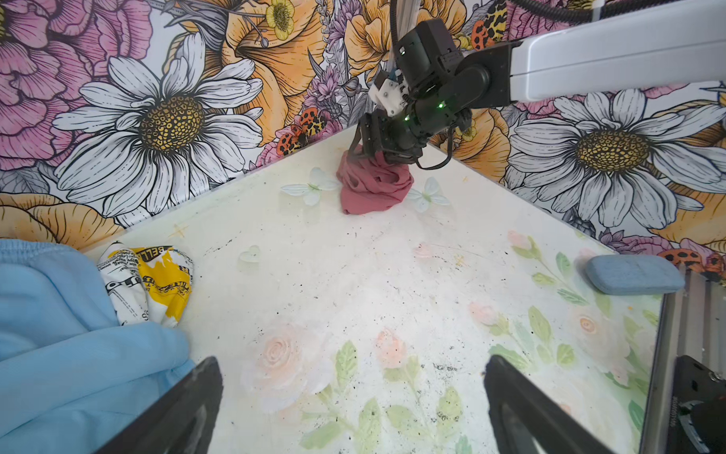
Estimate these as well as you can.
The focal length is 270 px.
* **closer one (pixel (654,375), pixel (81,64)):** Pixel (81,64)
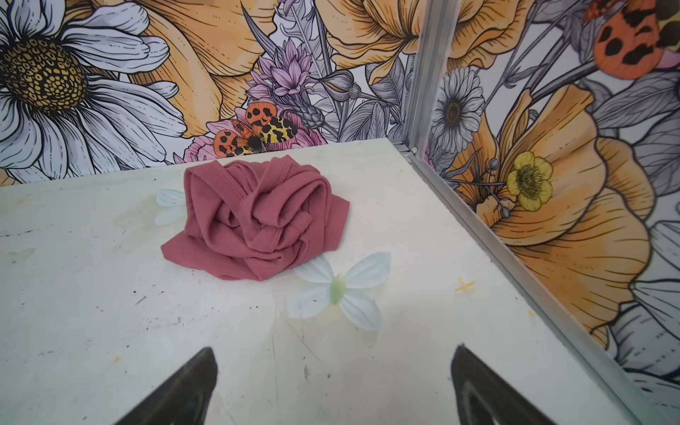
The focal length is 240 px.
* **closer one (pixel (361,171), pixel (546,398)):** Pixel (546,398)
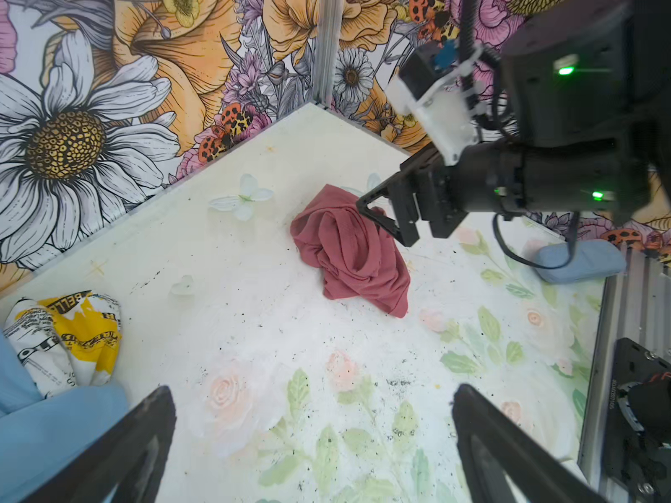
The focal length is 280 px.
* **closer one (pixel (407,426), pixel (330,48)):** Pixel (407,426)
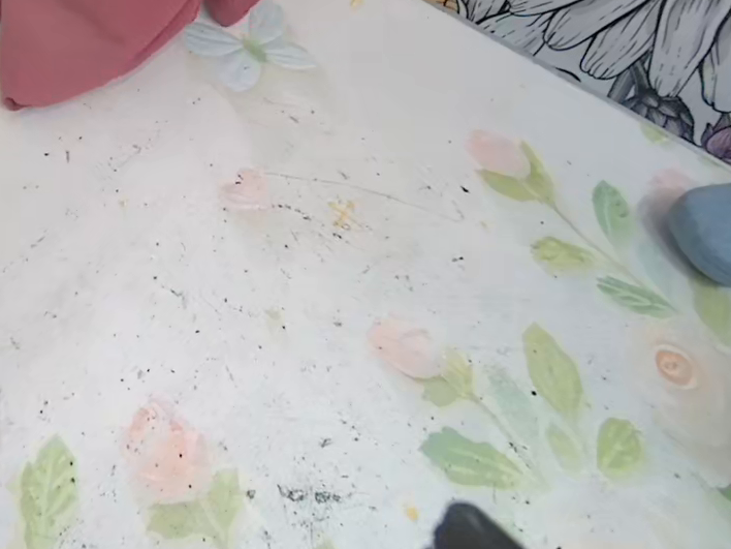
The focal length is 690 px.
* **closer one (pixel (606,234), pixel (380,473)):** Pixel (380,473)
